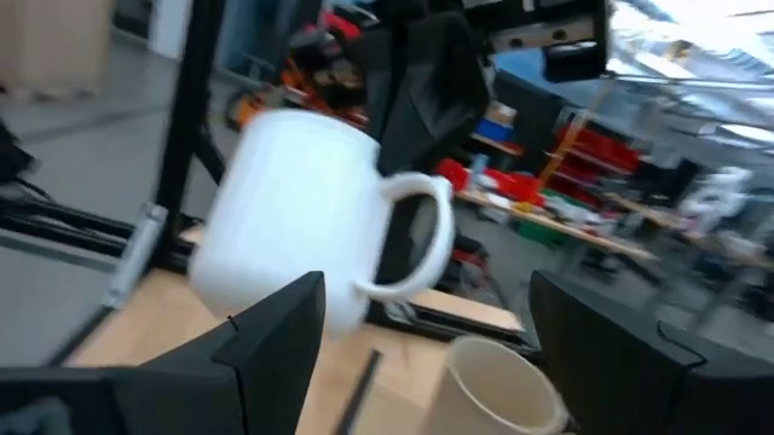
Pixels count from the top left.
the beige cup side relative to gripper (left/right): right
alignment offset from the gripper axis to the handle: left: 0.4cm; up: 0.8cm
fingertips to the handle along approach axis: 7.5cm
